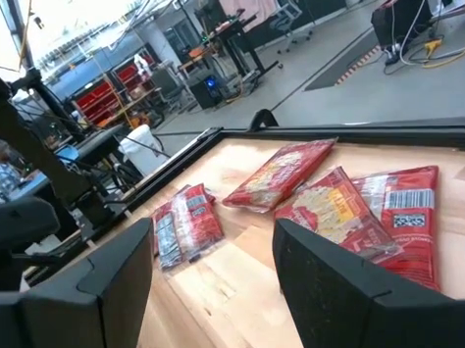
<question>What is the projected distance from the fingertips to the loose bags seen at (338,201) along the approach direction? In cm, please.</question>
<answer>~20.8 centimetres</answer>
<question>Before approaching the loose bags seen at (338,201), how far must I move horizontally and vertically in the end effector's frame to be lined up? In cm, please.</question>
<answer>Right by 15.1 centimetres, then down by 8.4 centimetres</answer>
